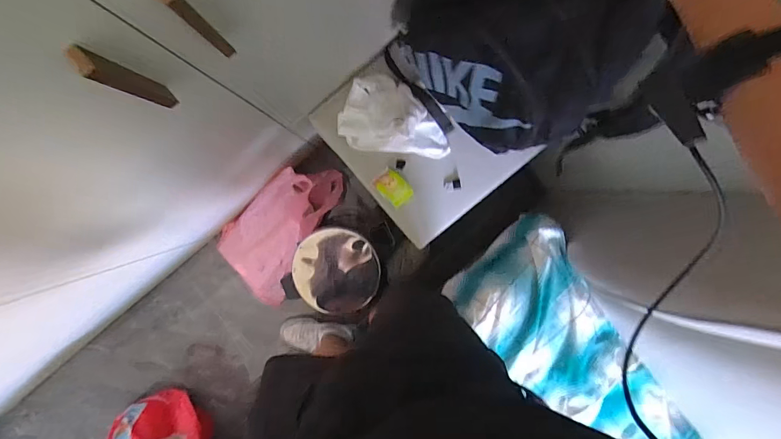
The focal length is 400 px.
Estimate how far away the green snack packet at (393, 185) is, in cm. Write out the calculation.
Edges: (382, 174), (407, 203)
Physical span ≈ 7.6 cm
Apparent span = √((407 − 382)² + (203 − 174)²) = 38 px
Depth = focal length × physical span / apparent span = 400 × 7.6 / 38 = 80.0 cm
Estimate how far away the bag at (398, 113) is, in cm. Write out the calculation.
Edges: (337, 132), (444, 132)
Physical span ≈ 20.4 cm
Apparent span = 444 − 337 = 107 px
Depth = focal length × physical span / apparent span = 400 × 20.4 / 107 = 76.3 cm
